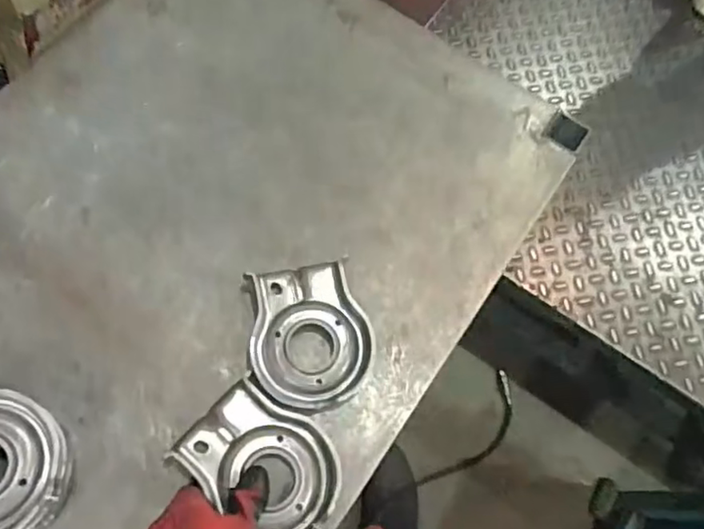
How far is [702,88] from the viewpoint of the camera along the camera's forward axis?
1.231 m

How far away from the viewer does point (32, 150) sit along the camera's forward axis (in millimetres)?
567

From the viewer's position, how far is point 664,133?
3.905 feet

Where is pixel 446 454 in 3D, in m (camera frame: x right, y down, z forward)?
(0.187, 0.380, 1.207)

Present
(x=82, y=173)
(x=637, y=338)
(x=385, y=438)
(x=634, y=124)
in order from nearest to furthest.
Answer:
1. (x=385, y=438)
2. (x=82, y=173)
3. (x=637, y=338)
4. (x=634, y=124)

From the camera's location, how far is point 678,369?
1040mm

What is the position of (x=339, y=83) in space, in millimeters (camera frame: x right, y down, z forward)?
(-13, -192, 628)

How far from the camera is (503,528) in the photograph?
1.179 metres

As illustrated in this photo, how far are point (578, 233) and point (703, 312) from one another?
0.822 ft

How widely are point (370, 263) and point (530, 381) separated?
0.823 meters

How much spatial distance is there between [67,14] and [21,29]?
0.194 ft

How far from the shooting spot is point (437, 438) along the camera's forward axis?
1203mm

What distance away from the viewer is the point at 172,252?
54.6cm

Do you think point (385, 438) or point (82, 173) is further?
point (82, 173)

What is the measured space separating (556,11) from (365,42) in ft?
2.654

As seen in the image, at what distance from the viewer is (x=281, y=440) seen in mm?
477

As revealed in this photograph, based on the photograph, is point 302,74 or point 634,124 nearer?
point 302,74

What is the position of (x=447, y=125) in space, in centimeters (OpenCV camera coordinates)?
(9.8, -14.4, 61.7)

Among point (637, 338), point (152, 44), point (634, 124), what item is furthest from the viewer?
point (634, 124)

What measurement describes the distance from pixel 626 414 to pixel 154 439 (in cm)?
106.4

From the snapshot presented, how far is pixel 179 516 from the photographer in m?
0.403

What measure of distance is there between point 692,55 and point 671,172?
0.283 m

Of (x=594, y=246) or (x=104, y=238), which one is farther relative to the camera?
(x=594, y=246)
